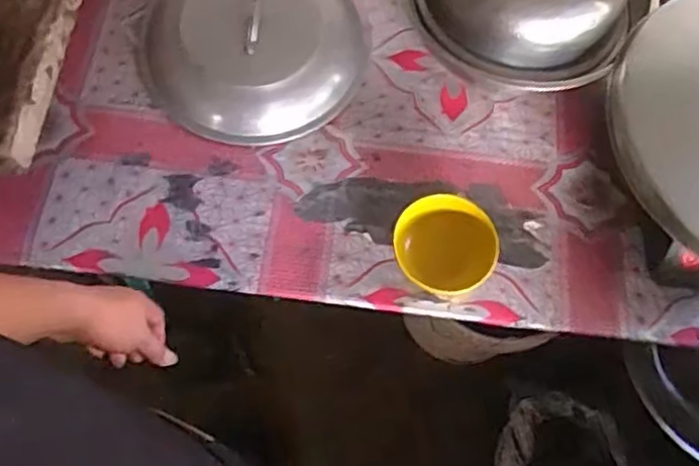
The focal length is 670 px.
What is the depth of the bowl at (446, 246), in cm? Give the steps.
Edge pixels: (392, 247), (500, 247)
Actual size: about 12.3 cm
Size in pixels = 500 - 392 = 108 px
Distance = focal length * actual size / size in pixels = 670 * 12.3 / 108 = 76.3 cm
